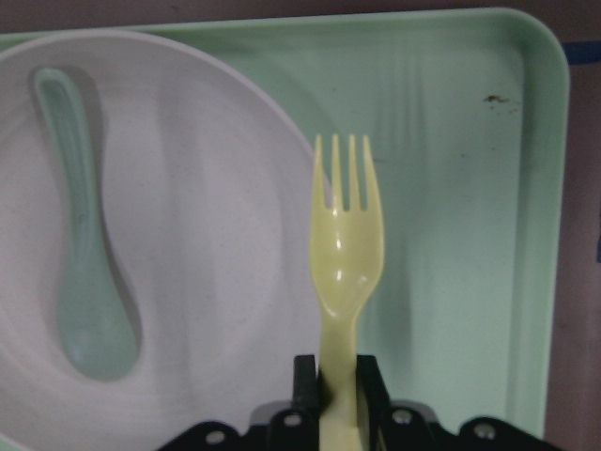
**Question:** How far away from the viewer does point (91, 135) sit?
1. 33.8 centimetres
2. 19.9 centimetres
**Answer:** 2. 19.9 centimetres

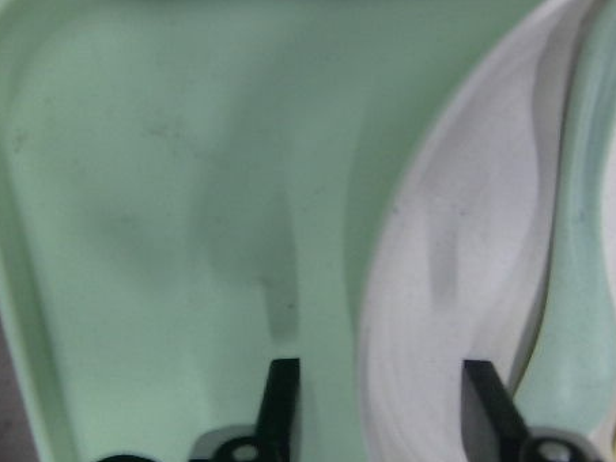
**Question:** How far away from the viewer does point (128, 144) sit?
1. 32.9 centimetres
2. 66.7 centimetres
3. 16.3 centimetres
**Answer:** 3. 16.3 centimetres

